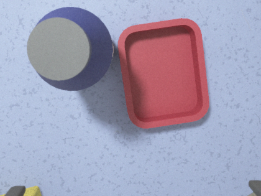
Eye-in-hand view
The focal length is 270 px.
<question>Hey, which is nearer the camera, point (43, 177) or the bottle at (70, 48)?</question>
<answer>the bottle at (70, 48)</answer>
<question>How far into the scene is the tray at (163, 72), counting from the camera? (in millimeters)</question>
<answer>approximately 262mm</answer>
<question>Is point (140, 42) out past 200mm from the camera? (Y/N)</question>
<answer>Y</answer>
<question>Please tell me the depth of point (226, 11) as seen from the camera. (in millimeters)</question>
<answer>approximately 258mm</answer>
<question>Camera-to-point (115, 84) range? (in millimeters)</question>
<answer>approximately 264mm</answer>
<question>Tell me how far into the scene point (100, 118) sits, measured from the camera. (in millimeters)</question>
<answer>approximately 269mm</answer>
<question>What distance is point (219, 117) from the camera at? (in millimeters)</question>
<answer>approximately 276mm</answer>
